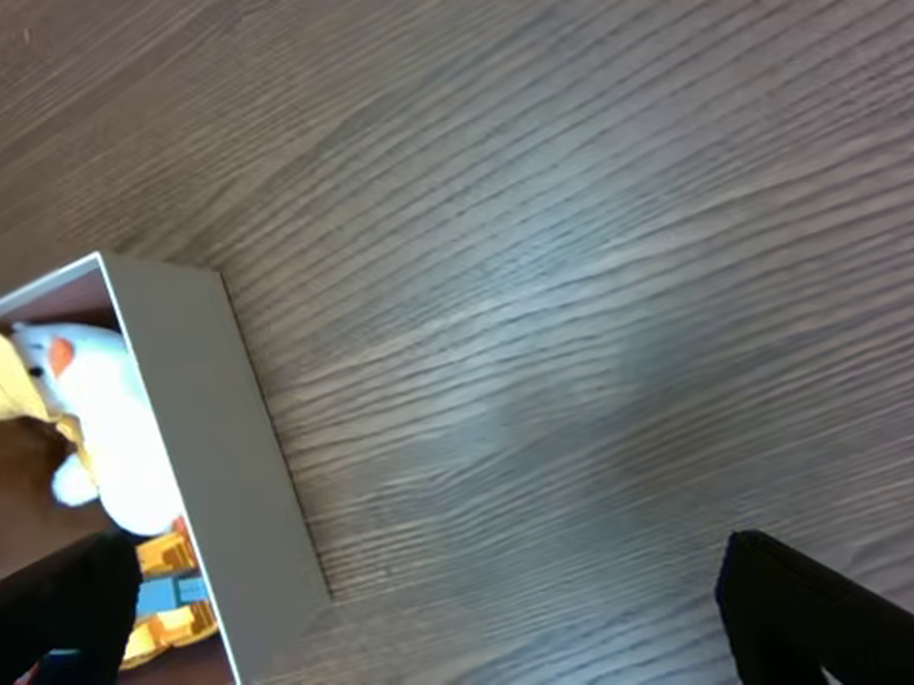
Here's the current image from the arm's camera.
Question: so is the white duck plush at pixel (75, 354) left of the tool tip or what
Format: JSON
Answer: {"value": true}

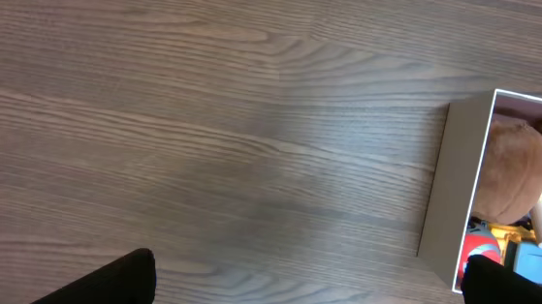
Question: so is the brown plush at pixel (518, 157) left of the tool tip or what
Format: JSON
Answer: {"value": false}

